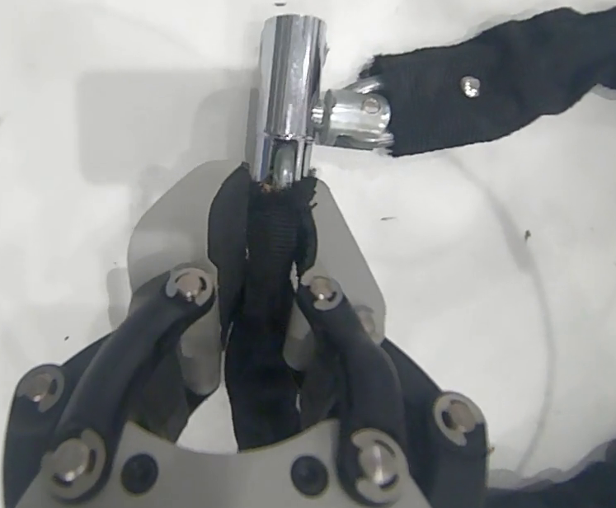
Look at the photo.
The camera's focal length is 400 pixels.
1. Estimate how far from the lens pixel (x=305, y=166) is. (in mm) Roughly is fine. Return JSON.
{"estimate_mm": 119}
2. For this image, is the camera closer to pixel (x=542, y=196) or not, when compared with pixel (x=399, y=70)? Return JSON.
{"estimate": false}
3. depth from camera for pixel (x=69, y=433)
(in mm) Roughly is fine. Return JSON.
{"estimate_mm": 60}
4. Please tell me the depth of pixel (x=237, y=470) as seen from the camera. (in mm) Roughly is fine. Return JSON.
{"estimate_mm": 62}
